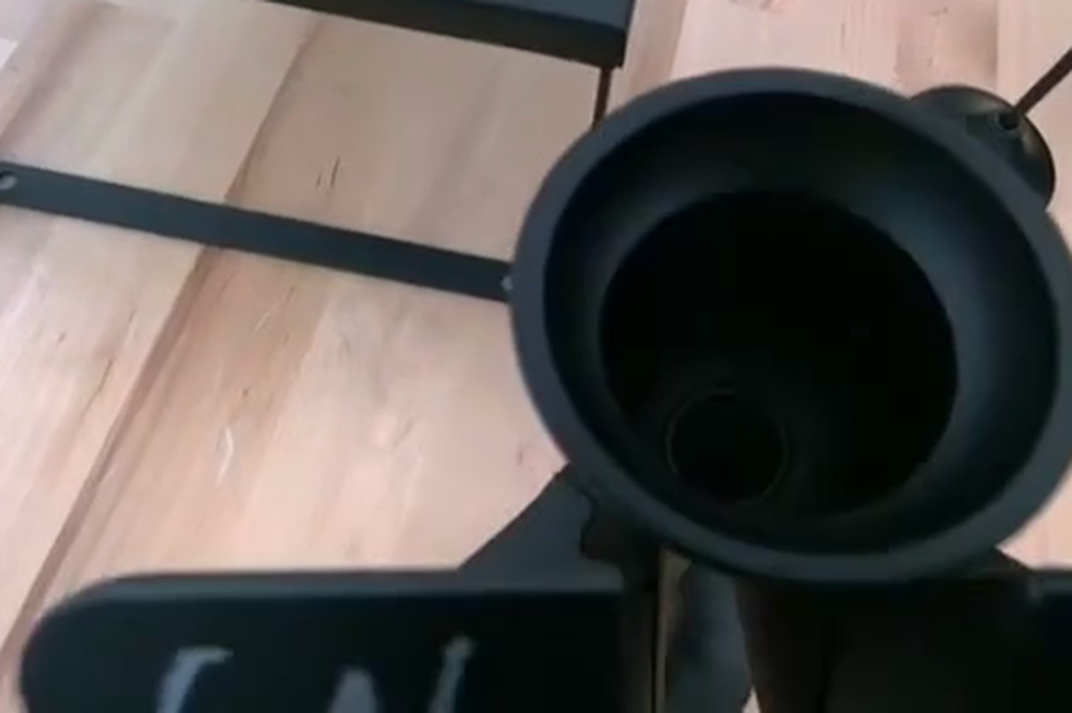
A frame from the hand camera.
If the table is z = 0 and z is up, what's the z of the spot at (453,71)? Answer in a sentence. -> It's 0.0 cm up.
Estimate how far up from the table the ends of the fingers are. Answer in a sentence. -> The drop is 14.2 cm.
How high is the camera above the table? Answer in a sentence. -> The camera is at 24.7 cm.
